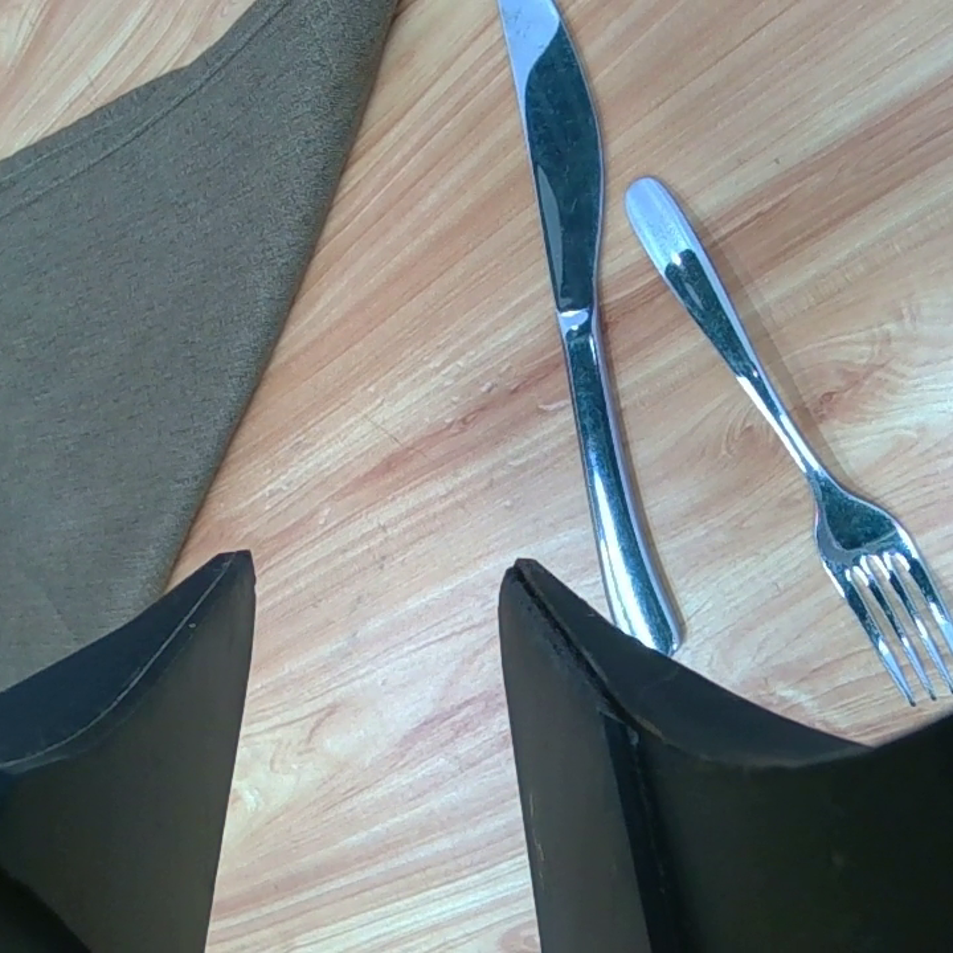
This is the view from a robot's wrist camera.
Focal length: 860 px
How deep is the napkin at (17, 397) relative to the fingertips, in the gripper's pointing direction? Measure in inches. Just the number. 8.3
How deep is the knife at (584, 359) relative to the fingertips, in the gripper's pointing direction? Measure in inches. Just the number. 4.6
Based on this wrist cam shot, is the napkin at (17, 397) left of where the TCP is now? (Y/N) Y
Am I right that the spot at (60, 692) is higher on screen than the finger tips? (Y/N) N
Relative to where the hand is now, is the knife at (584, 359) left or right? right
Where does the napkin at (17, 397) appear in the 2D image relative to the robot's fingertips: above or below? above
